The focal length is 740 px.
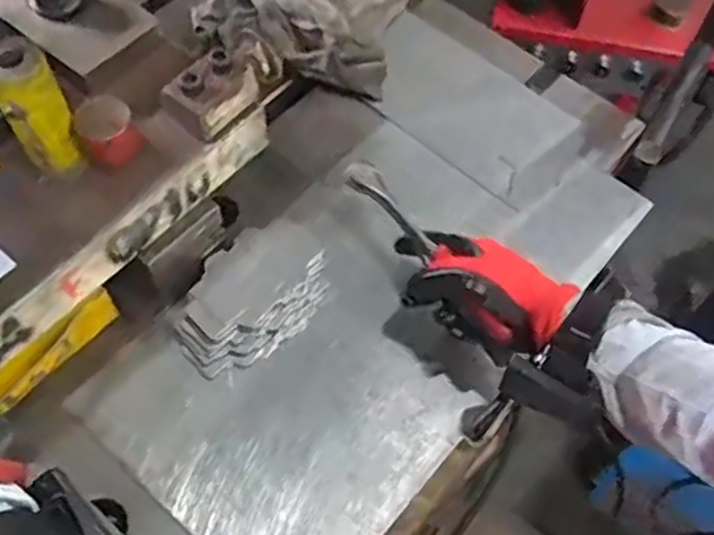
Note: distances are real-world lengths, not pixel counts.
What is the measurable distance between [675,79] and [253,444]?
100.6 cm

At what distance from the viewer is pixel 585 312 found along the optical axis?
543 millimetres

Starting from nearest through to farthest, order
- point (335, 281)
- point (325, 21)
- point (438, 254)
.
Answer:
point (438, 254) < point (335, 281) < point (325, 21)

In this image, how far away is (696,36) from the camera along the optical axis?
1.169m

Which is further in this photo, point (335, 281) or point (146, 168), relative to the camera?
point (335, 281)

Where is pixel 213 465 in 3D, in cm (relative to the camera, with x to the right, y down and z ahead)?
(-11.0, 15.3, 57.5)

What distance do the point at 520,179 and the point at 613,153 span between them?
0.109m

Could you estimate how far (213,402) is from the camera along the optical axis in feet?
1.993

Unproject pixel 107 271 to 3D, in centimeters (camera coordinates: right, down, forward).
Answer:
(-18.5, 0.3, 56.2)

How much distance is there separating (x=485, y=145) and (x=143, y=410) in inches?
16.23

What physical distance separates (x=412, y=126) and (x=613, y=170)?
21.1 centimetres

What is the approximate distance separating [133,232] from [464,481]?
1.063m

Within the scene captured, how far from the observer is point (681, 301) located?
1.875 meters

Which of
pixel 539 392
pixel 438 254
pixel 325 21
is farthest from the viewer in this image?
pixel 325 21

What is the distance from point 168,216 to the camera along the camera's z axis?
0.587m

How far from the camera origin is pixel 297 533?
55.4 cm

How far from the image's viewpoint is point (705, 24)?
1.146 metres

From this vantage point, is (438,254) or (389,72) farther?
(389,72)

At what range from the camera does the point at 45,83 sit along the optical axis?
1.635 ft

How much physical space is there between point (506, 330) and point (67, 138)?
0.344 m

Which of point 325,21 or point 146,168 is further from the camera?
point 325,21

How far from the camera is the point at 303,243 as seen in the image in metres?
0.641

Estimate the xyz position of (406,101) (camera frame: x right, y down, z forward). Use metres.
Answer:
(0.053, -0.172, 0.773)
